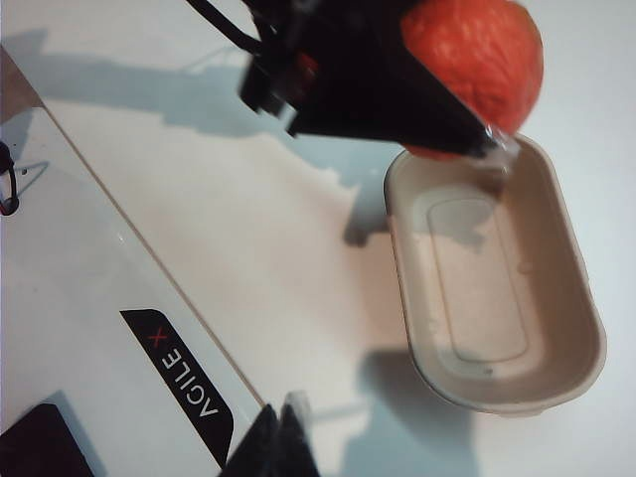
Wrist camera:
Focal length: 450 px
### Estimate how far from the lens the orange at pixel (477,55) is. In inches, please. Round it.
The camera is separated from the orange at pixel (477,55) by 7 in.

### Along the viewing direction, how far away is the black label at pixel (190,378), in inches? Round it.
From the lens, the black label at pixel (190,378) is about 14 in away.

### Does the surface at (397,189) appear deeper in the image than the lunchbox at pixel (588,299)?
yes

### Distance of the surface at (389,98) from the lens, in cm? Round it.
The range from the camera to the surface at (389,98) is 18 cm.

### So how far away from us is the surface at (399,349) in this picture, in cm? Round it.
The distance between the lens and the surface at (399,349) is 33 cm.

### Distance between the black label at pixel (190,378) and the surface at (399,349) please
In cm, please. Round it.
The distance of the black label at pixel (190,378) from the surface at (399,349) is about 16 cm.

